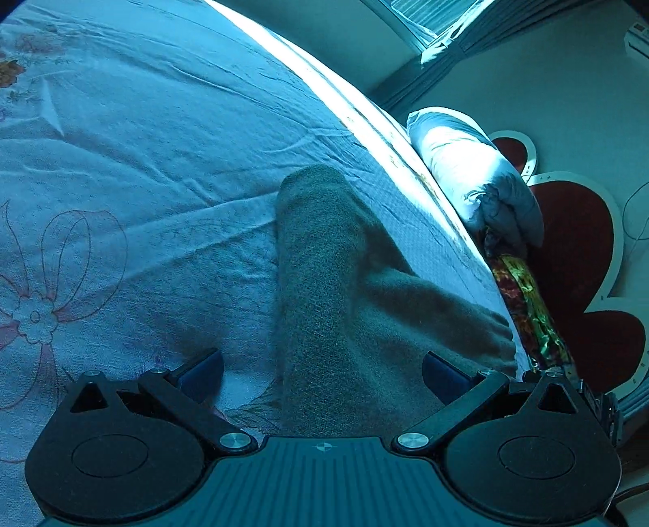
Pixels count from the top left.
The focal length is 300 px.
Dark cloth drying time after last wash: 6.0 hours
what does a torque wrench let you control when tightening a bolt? The tightening torque applied
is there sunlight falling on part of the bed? Yes, a bright strip of sunlight runs along it.
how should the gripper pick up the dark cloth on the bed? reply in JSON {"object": "dark cloth", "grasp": "pinch a raised fold or edge", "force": "light to moderate", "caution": "avoid catching the sheet underneath"}
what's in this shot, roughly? A gripper is over a bed with a pale flower-patterned sheet, with a dark towel-like cloth on it and a rolled pale bundle near the heart-shaped headboard.
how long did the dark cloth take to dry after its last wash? It took 6.0 hours to dry.
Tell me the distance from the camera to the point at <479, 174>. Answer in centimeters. Maybe 76.9cm.
